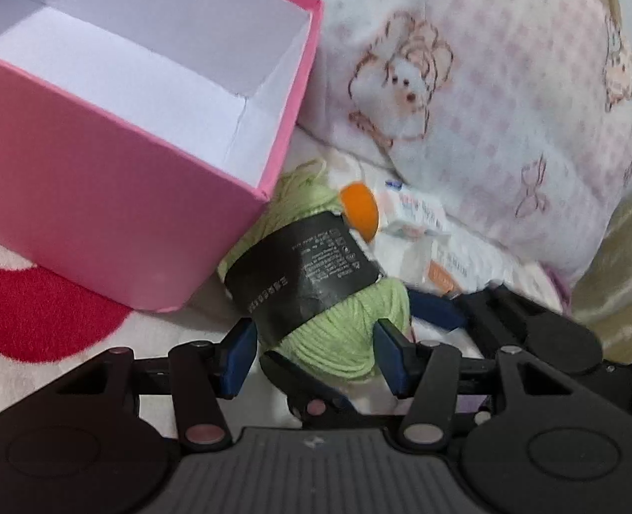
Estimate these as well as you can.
| the spot at pixel (50, 309) or the spot at pixel (218, 247) nearer camera | The spot at pixel (218, 247). |
| further back: the spot at pixel (24, 283) or the spot at pixel (592, 223) | The spot at pixel (592, 223). |
| camera proximity the spot at pixel (511, 28) vs the spot at pixel (532, 129) | The spot at pixel (511, 28). |
| depth of the spot at pixel (240, 246) | 17.4 cm. |
| spatial distance the spot at pixel (218, 247) to the spot at pixel (511, 28) | 37.1 cm. |
| the spot at pixel (24, 283)–the spot at pixel (532, 129) distance | 45.9 cm. |
